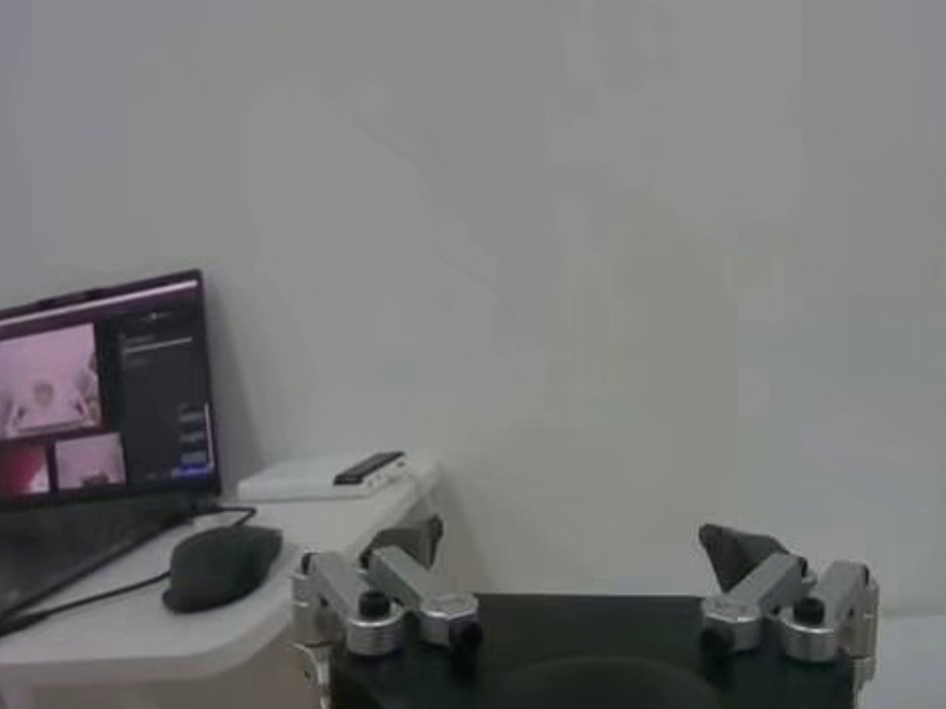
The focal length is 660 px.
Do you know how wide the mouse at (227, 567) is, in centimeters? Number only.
7.9
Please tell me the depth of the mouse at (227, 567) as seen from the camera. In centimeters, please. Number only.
44.8
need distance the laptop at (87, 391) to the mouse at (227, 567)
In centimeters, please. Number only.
44.9
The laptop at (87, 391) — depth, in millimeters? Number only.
752
